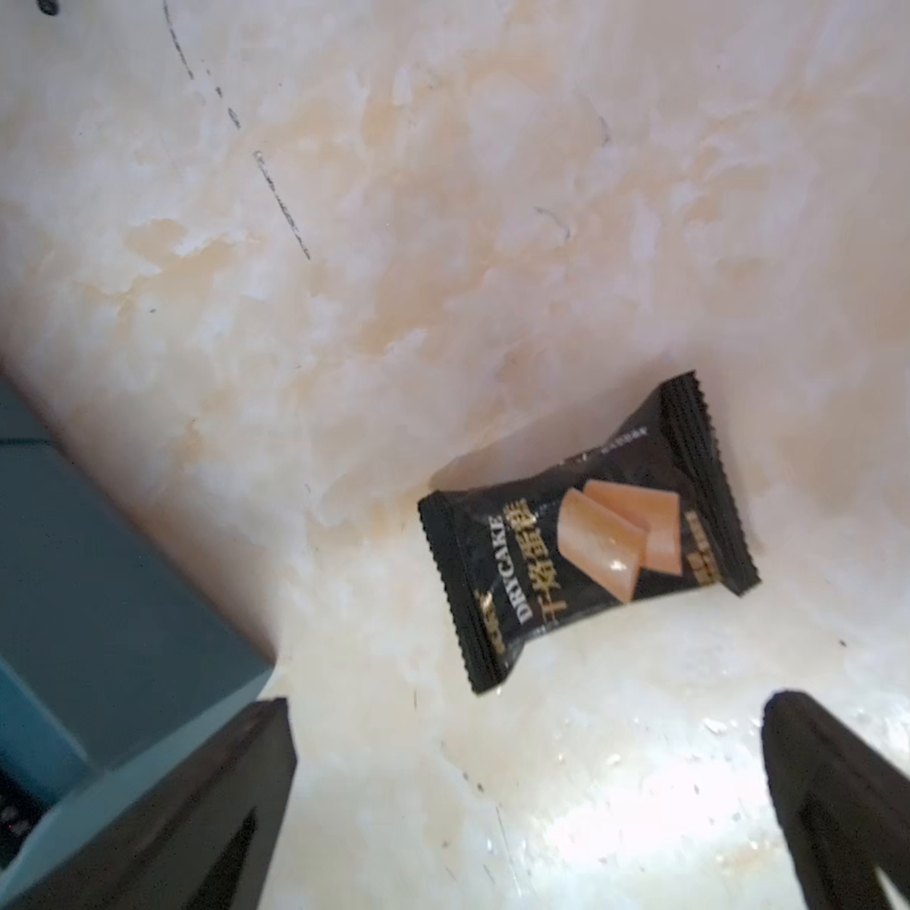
Determine whether the black cookie at pixel column 583, row 535 is within 7 centimetres of the end-effector fingertips. Yes or no?
yes
